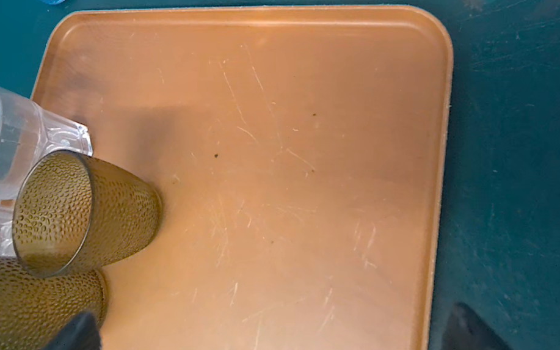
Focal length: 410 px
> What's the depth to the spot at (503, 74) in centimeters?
Roughly 24.6 centimetres.
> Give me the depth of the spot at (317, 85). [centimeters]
Roughly 28.7 centimetres.
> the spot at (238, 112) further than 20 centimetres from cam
Yep.
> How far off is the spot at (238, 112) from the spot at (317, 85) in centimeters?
Roughly 6.4 centimetres.
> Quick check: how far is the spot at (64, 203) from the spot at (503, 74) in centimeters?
Roughly 29.5 centimetres.
